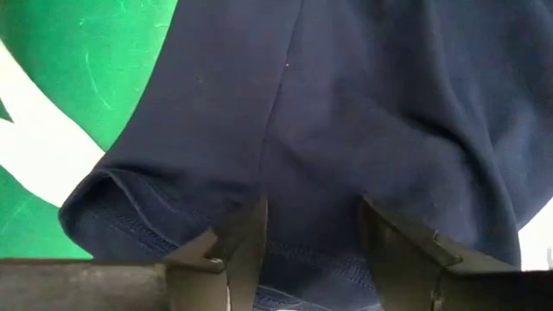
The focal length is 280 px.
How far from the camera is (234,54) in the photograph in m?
0.125

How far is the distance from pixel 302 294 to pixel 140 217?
70mm

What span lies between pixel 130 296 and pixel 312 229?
0.275 feet

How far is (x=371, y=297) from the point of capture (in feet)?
0.361

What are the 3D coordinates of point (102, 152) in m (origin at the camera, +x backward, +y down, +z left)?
(-0.128, -0.003, 0.081)

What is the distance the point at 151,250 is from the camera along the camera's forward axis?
109mm

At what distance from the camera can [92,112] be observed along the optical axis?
13.1 cm

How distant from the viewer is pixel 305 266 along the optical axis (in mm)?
109

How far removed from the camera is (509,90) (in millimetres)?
126

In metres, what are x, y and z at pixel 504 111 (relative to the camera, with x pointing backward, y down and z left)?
(-0.125, -0.022, -0.102)

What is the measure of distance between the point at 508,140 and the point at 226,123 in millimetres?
123

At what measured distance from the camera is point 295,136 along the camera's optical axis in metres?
0.116

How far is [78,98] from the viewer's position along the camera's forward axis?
0.130 m

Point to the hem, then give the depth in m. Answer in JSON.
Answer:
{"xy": [148, 219], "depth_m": 0.107}

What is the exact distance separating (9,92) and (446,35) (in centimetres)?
19.8
